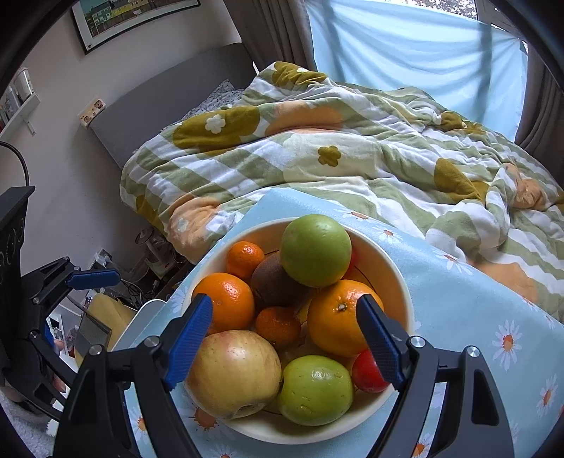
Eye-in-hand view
Prompt: The surface at (325, 404) — depth? Measure in meters. Format: JSON
Response: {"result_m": 0.102}

Prompt: how far is the surface at (292, 348) from the surface at (331, 280) in real life
Measure in meters. Format: JSON
Response: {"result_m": 0.069}

Prompt: how far the surface at (334, 235) from the surface at (325, 404)
Measure in meters. Format: JSON
Response: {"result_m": 0.110}

Prompt: What's the distance from my viewpoint to the surface at (323, 384)? Measure in meters. Format: JSON
Response: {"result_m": 0.109}

